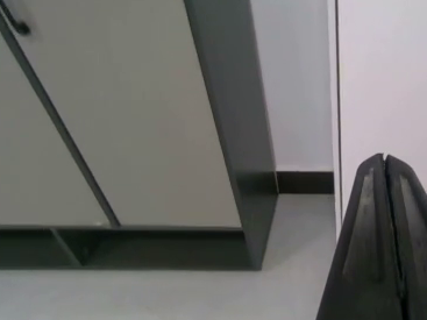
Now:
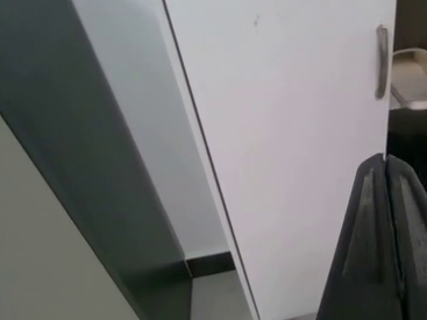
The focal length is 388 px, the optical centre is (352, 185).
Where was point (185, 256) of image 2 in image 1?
[276, 168]
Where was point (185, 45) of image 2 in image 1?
out of view
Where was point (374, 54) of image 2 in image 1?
out of view
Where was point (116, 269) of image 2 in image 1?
[225, 124]
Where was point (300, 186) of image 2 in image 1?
[423, 58]
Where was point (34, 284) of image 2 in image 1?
[154, 120]
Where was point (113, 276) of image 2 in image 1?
[221, 129]
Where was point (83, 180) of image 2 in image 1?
[214, 22]
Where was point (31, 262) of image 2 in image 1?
[157, 93]
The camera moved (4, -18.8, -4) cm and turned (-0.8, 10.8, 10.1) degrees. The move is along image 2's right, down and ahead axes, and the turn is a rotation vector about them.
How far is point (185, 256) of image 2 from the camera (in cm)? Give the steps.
Match in image 1: (276, 168)
Lens distortion: small
With the camera's turn undone = (276, 168) rotated by (0.8, -10.8, -10.1) degrees = (194, 183)
Shift in y = 183 - 256 = -73 px
Pixels from centre = 183 - 185 = -2 px
Depth = (focal length · move down - pixels from centre · move ahead) / shift = (388 · (-18.8) - (-2) · (-4)) / (-73) = (-7294.4 - 8) / (-73) = -7302.4 / (-73) = 100.0 cm
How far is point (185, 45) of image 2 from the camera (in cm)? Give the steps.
Match in image 1: out of view, so can't triangulate
Depth by eye ≈ 40.0 cm
